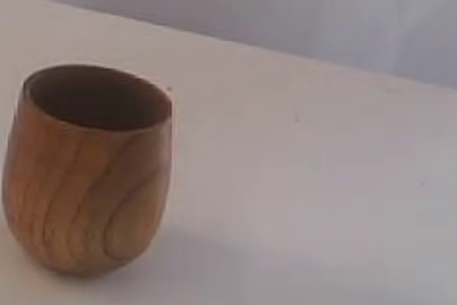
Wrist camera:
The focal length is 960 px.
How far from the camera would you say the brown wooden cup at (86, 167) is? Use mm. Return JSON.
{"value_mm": 396}
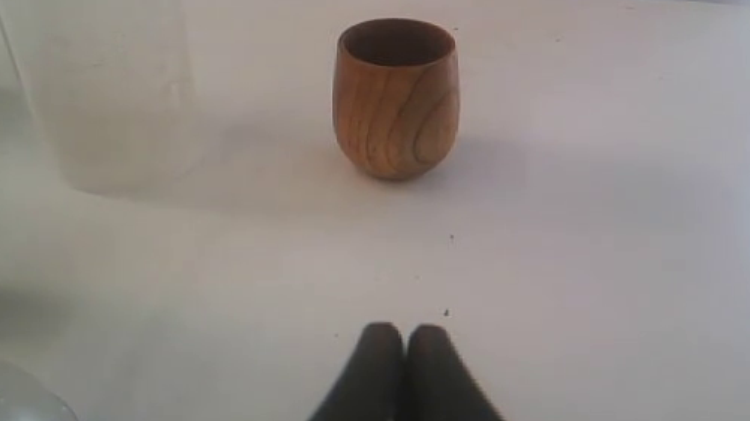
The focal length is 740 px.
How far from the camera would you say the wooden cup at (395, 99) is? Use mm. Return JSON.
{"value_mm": 395}
